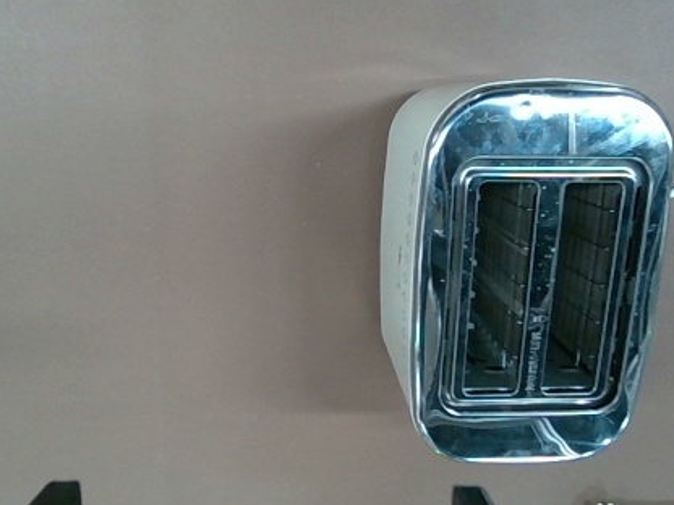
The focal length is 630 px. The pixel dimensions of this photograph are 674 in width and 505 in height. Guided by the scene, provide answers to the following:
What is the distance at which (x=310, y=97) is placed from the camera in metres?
0.523

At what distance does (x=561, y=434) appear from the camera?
414mm

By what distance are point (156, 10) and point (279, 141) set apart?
14.1 centimetres

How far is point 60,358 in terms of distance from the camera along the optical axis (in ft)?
1.837

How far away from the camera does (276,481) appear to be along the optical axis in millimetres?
608

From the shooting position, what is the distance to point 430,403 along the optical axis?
409 millimetres

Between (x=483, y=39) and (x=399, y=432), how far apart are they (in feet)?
1.196

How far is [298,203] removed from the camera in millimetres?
543

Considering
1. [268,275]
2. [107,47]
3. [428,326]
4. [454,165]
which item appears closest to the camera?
[454,165]

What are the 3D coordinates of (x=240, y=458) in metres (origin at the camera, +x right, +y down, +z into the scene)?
(-0.094, 0.201, 0.599)

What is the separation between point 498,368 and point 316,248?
20.0 centimetres

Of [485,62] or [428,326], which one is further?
[485,62]

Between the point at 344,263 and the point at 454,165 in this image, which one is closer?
the point at 454,165

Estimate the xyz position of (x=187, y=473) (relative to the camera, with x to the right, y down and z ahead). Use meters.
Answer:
(-0.146, 0.216, 0.598)

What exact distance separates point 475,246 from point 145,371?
339 millimetres

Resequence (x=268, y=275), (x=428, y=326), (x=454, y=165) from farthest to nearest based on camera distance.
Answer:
(x=268, y=275)
(x=428, y=326)
(x=454, y=165)

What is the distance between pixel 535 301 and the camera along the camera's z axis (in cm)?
39.3

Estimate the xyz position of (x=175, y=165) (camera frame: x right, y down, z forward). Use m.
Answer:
(-0.136, -0.073, 0.527)

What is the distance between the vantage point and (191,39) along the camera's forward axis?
1.654 ft

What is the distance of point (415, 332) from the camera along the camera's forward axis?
400mm

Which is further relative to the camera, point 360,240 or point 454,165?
point 360,240

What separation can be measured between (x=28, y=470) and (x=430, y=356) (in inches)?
16.78

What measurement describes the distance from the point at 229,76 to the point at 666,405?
518mm
